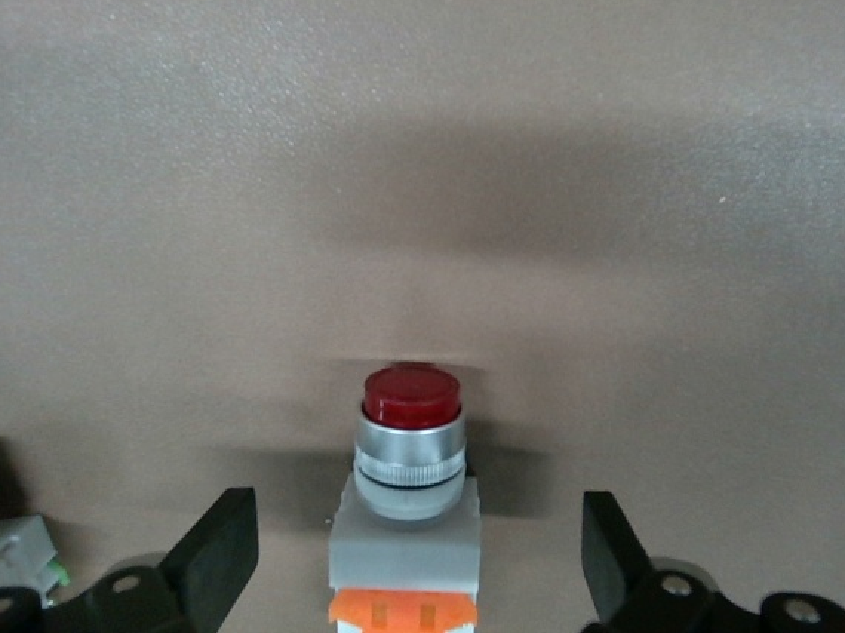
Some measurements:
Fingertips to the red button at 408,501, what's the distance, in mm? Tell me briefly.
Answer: From the fingertips, the distance to the red button at 408,501 comes to 33 millimetres.
